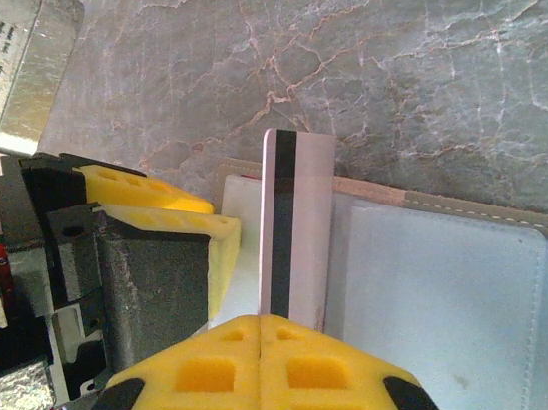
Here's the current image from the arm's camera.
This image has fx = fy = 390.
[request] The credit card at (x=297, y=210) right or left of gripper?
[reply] right
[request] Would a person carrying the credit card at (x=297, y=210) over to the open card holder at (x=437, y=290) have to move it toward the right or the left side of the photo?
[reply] right
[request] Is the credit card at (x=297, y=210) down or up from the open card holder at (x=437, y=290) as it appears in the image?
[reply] up
